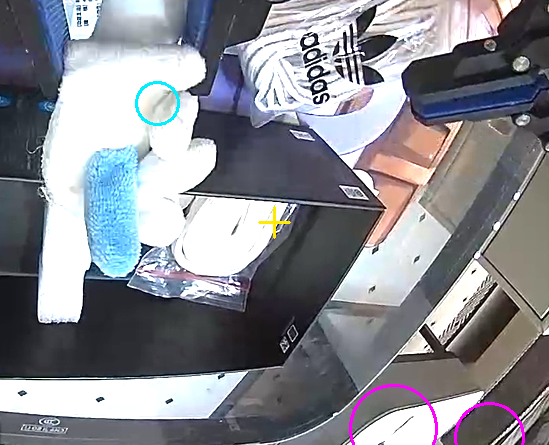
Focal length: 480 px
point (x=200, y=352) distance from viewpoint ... 0.26 m.
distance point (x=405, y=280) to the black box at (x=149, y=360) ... 0.33 m.
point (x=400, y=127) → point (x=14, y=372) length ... 0.27 m.
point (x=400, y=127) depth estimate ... 0.30 m.
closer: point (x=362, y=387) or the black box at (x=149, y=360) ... The black box at (x=149, y=360).
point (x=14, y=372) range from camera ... 0.20 m.
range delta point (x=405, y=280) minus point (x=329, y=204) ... 0.29 m.
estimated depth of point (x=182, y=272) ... 0.27 m.
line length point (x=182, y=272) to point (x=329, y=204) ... 0.11 m.
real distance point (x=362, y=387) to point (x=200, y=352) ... 0.35 m.
